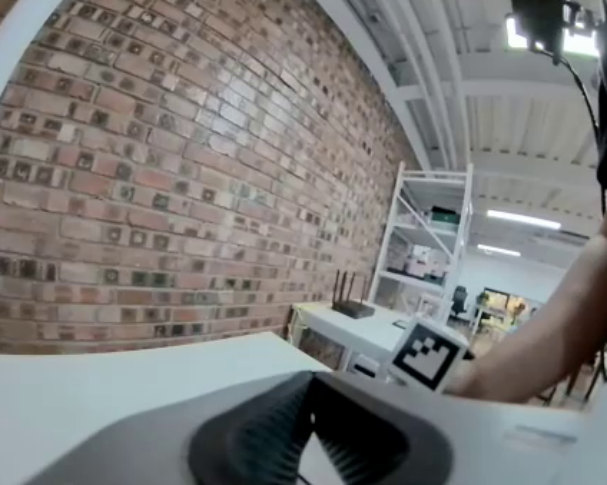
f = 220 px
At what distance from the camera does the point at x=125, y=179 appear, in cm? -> 50.5cm
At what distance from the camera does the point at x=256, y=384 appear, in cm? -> 8.6cm
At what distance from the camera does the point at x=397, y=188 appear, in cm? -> 174.1cm
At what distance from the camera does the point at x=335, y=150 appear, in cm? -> 116.9cm
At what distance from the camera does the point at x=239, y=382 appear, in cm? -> 37.7cm
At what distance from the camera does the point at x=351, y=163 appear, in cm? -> 129.7cm
